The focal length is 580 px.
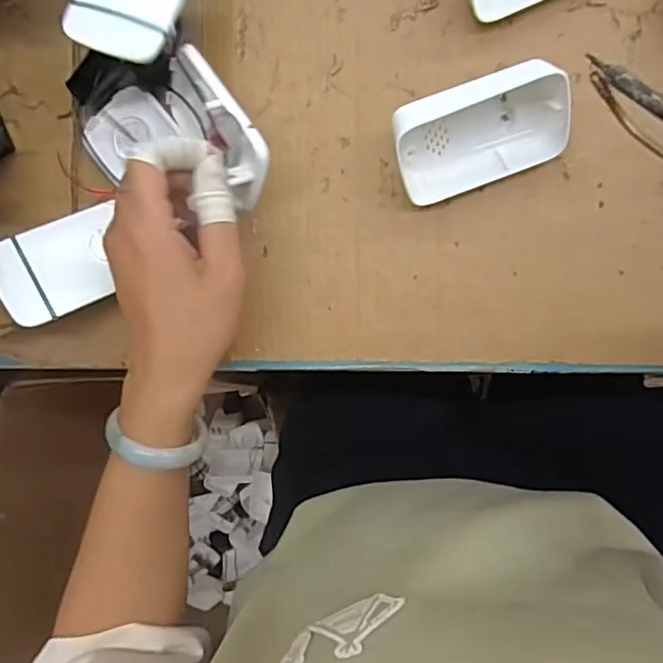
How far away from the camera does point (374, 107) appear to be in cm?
36.4

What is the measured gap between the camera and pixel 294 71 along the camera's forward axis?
1.222 feet

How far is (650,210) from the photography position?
1.110 ft

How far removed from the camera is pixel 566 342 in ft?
1.142

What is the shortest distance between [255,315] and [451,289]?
12.5 cm

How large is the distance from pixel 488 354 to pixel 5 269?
296mm

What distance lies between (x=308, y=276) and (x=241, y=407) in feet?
2.434

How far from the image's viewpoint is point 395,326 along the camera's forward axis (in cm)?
36.8

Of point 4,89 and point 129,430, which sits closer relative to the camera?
point 129,430

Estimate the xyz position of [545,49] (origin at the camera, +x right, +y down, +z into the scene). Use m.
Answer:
(0.128, -0.169, 0.346)

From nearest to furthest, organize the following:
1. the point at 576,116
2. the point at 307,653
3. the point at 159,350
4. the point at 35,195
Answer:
the point at 307,653 → the point at 159,350 → the point at 576,116 → the point at 35,195

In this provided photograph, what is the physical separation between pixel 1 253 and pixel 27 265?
0.66 inches

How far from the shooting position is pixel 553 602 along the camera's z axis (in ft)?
0.882

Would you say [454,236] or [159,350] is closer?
[159,350]

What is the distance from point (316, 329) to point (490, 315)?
0.108m

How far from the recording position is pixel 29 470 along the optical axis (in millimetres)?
851

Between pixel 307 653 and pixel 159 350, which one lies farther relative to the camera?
pixel 159 350

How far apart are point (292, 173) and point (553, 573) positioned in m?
0.275

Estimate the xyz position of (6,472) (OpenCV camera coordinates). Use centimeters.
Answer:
(-46.2, 19.9, 83.3)

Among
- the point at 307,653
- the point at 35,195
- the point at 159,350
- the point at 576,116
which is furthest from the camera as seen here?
the point at 35,195

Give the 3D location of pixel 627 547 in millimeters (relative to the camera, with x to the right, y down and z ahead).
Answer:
(198, 144, 392)

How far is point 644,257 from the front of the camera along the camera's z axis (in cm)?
33.9

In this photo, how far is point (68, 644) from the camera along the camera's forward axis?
0.338 m
